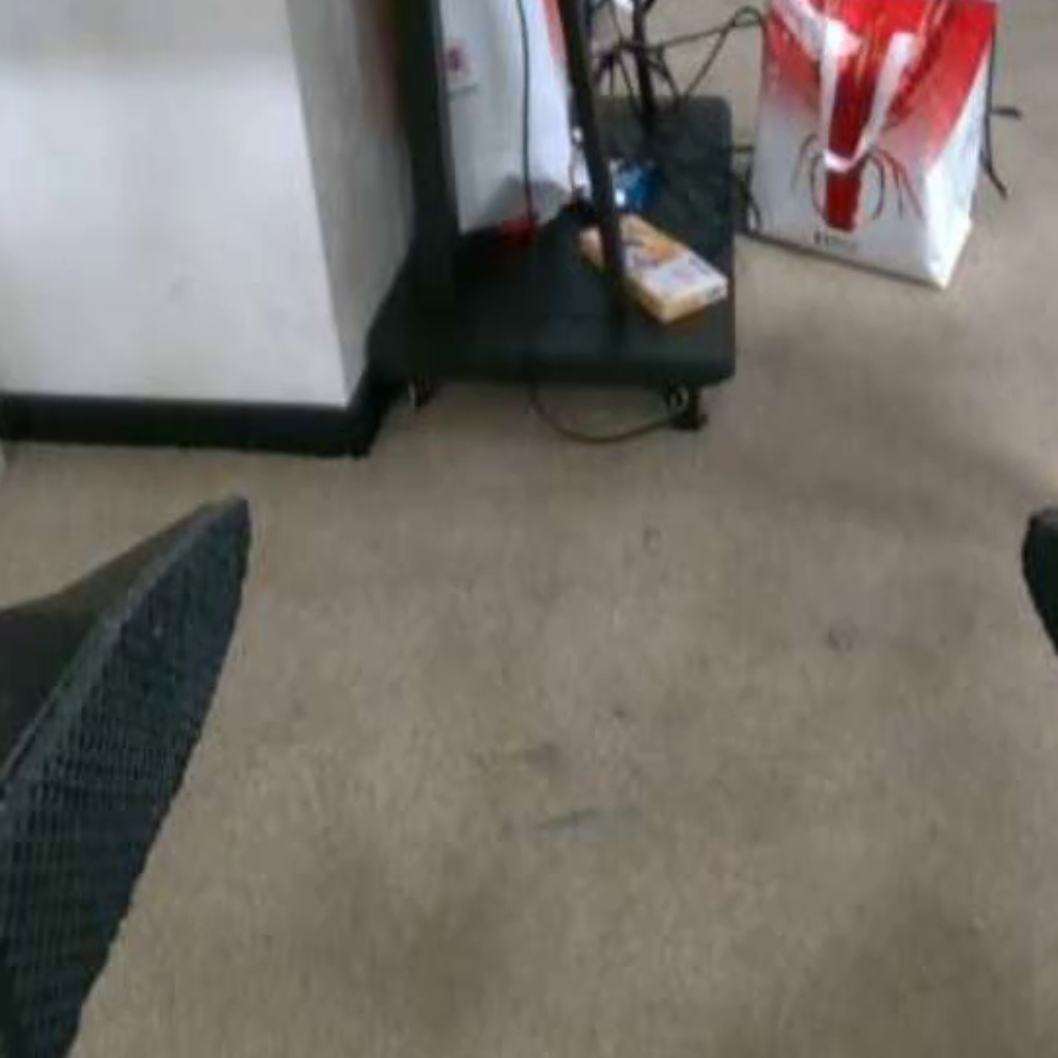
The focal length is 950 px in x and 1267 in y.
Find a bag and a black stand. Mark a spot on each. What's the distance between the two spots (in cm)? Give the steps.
Bag: pixel (876, 39), depth: about 116.1 cm
Black stand: pixel (493, 312), depth: about 109.5 cm
Difference in the image plane: about 53.9 cm
Depth difference = 116.1 - 109.5 = 6.6 cm
Total distance = sqrt(difference in the image plane^2 + depth difference^2) = sqrt(53.9^2 + 6.6^2) = 54.3 cm
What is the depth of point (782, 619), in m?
0.855
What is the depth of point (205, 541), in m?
0.102
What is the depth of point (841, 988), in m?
0.619
